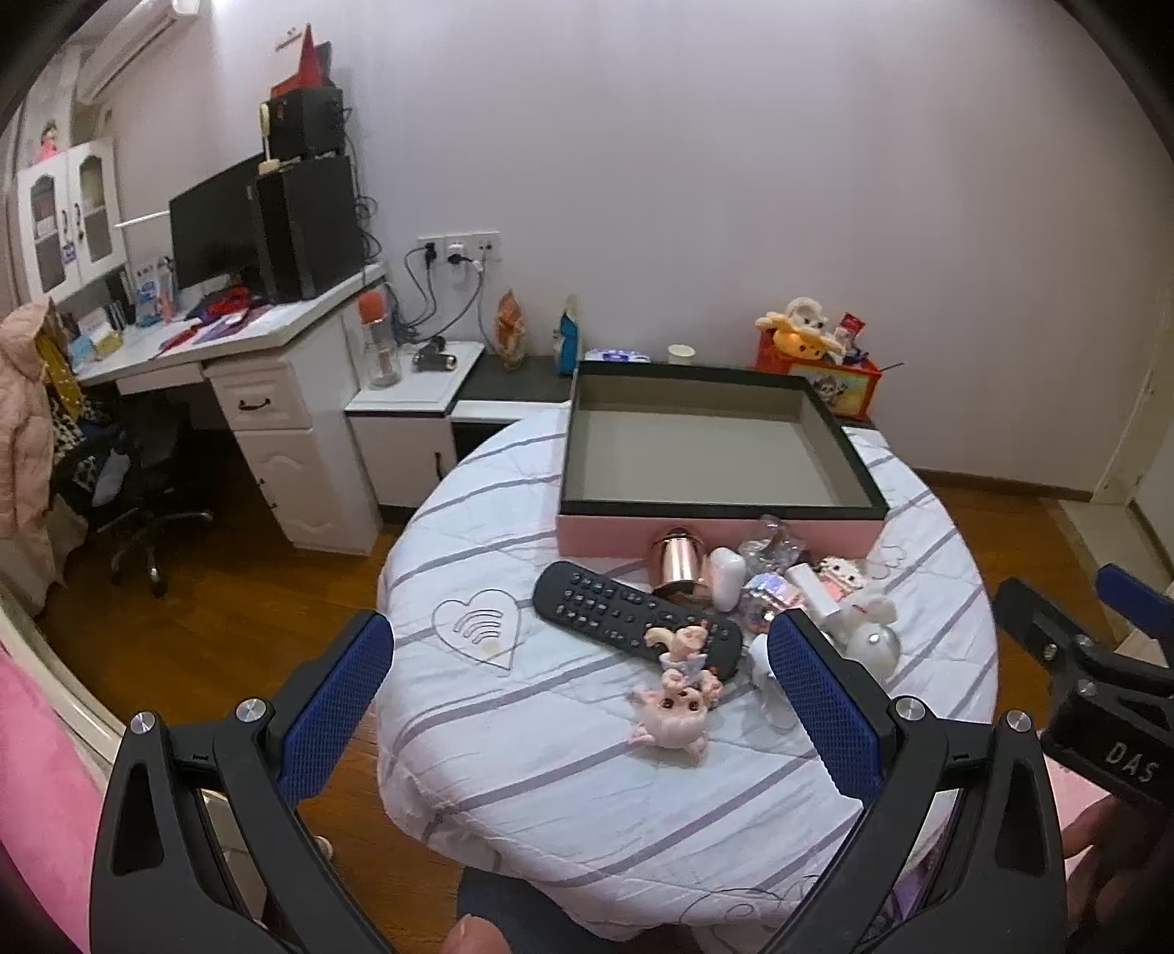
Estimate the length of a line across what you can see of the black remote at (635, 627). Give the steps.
Real span ≈ 4.3 cm
Edges: (627, 651), (648, 592)
Span in the image = √((648 − 627)² + (651 − 592)²) = 63 px
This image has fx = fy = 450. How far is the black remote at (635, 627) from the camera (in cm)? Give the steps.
Distance from the camera = focal length × real span ÷ span in the image = 450 × 4.3 ÷ 63 = 30.7 cm
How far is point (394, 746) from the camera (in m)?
0.259
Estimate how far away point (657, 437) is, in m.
0.481
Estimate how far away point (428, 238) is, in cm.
114.0
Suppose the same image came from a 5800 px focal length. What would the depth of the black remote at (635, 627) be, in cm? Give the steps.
Distance from the camera = focal length × real span ÷ span in the image = 5800 × 4.3 ÷ 63 = 395.9 cm
